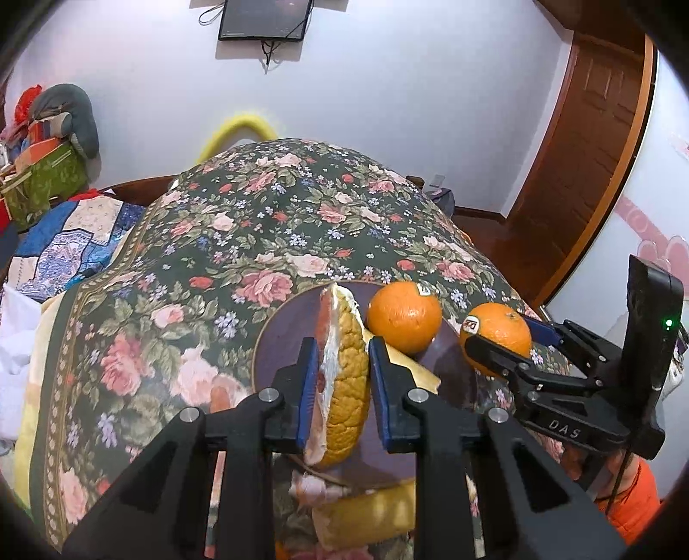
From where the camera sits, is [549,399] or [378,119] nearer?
[549,399]

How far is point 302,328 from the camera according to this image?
0.230m

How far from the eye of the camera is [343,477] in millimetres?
141

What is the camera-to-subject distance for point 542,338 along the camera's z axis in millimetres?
174

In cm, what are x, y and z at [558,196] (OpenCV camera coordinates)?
(159.3, -60.6, 143.3)

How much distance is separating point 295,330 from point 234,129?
1.275 metres

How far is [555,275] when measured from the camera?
103.7 cm

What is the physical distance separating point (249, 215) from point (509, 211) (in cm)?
229.6

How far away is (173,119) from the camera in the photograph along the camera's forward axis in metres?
0.941

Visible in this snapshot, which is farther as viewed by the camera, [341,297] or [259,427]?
[341,297]

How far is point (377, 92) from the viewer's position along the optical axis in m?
1.162

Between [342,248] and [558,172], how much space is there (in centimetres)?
204.9

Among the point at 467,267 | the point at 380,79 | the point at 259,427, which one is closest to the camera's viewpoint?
the point at 259,427

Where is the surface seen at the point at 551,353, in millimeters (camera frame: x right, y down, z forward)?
(305, 111, 293)

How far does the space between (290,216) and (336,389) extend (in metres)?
0.348

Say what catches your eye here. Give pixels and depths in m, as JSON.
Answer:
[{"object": "pomelo wedge", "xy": [339, 379], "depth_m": 0.101}, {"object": "dark plate", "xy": [280, 345], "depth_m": 0.211}]

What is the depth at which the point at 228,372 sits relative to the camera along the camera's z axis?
187 millimetres

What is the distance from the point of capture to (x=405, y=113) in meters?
1.287
